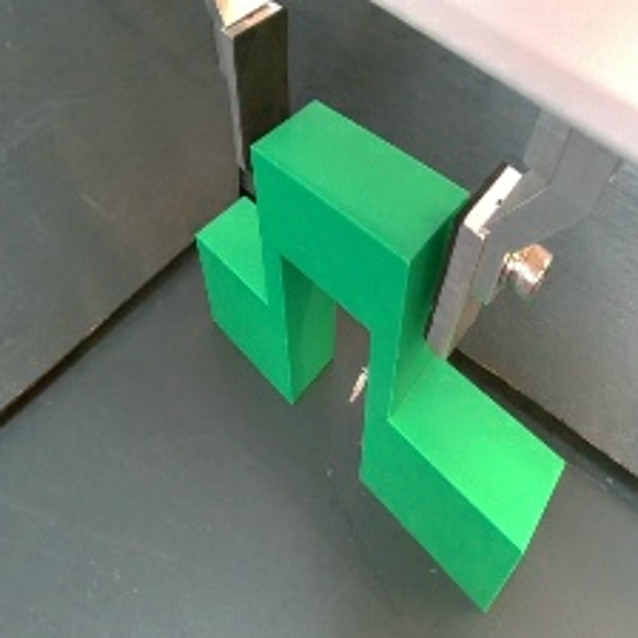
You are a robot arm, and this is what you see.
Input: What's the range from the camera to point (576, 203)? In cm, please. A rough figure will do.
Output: 9 cm
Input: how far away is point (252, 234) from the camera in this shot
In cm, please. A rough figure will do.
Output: 20 cm
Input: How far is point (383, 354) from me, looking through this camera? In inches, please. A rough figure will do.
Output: 5 in
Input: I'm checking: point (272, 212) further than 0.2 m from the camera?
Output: nope
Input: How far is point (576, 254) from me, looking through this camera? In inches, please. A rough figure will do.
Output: 8 in
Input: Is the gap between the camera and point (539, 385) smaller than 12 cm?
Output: nope
